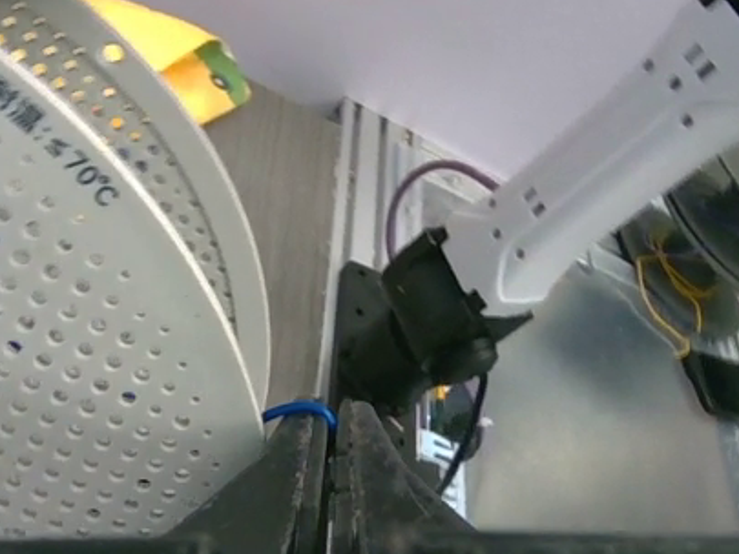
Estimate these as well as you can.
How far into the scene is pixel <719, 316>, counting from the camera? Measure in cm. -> Approximately 92.9 cm
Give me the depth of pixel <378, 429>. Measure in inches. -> Approximately 4.8 in
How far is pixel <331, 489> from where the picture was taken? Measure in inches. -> Approximately 3.9 in
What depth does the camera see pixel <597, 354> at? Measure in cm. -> Approximately 77.3 cm
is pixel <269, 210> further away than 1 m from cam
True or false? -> False
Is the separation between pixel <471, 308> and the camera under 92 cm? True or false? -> True
